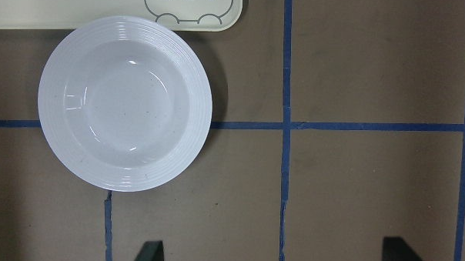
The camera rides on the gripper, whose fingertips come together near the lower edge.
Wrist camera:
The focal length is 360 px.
Moving straight along its axis, the tool tip reaches the level of the empty white round plate near (125, 102) after 32.5 cm.
Judging by the wrist camera, the tool tip reaches alignment with the empty white round plate near (125, 102) by moving up.
With respect to the gripper tips, the lateral displacement of the empty white round plate near (125, 102) is 17.2 cm left.
